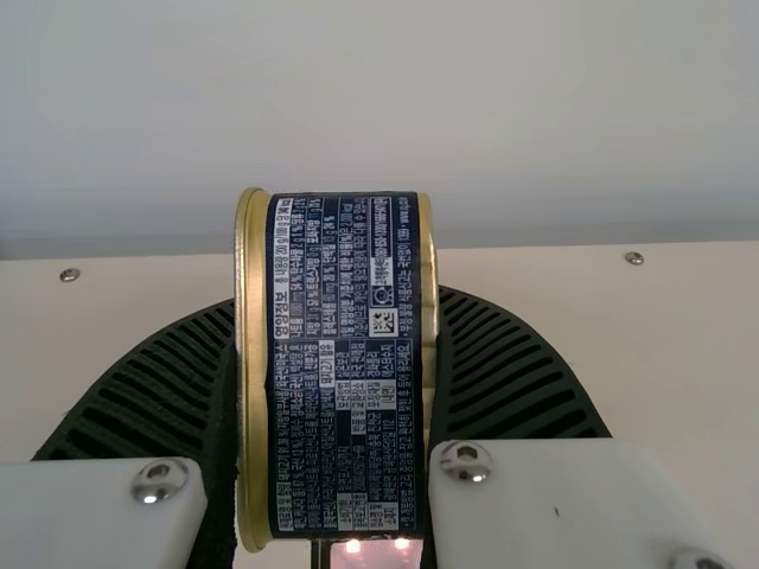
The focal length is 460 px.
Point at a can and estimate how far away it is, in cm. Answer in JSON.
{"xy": [344, 369], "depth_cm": 10.1}
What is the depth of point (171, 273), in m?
0.33
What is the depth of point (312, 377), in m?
0.10
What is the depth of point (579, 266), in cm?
34.6
